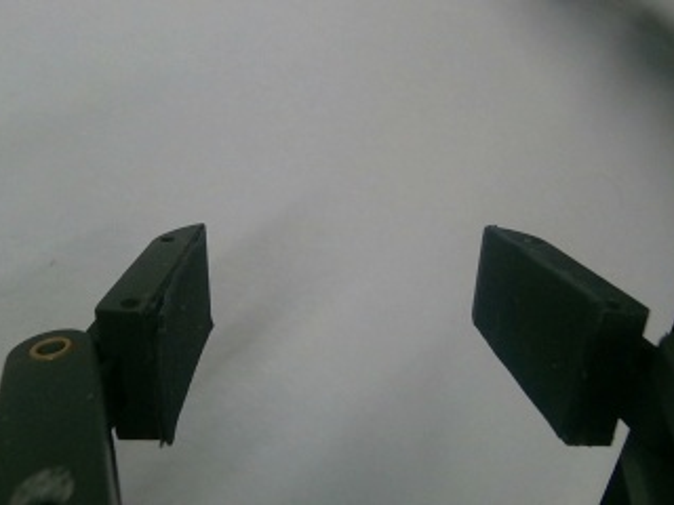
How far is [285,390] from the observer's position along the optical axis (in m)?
0.145

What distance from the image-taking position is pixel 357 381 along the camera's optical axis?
0.511ft

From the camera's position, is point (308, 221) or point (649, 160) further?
point (649, 160)

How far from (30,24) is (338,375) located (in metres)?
0.175

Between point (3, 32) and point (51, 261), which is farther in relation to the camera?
point (3, 32)

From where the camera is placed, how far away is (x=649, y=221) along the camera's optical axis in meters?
0.257

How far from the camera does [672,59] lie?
1.138 ft

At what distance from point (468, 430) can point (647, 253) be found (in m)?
0.151

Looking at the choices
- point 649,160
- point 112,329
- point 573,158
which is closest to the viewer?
point 112,329

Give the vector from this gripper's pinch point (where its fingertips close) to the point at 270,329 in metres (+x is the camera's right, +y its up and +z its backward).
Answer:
(-0.022, -0.024, -0.039)

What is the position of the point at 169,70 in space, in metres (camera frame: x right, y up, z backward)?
(-0.068, 0.074, -0.180)

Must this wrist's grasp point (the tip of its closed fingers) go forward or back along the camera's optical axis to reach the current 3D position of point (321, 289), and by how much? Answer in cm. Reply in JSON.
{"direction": "forward", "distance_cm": 5.3}

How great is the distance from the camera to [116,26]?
179mm

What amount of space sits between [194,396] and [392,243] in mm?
95

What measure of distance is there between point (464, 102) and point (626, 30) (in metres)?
0.190

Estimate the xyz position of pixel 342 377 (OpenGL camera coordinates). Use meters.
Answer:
(0.001, -0.042, -0.154)

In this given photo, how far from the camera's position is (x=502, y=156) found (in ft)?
0.768

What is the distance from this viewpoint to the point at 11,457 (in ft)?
0.152

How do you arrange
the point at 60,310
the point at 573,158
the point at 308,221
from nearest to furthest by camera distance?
the point at 60,310 → the point at 308,221 → the point at 573,158

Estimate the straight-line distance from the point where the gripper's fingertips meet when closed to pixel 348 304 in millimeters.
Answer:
57

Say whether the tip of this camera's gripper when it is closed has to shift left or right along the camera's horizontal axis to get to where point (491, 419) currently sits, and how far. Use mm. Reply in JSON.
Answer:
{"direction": "right", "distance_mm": 56}

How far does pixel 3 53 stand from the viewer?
0.507ft

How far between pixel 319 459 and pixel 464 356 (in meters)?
0.069

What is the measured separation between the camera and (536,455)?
171 millimetres

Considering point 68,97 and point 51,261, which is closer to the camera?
point 51,261

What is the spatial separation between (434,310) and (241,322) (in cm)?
7.6

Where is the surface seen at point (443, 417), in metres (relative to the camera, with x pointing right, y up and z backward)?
(0.037, -0.058, -0.163)
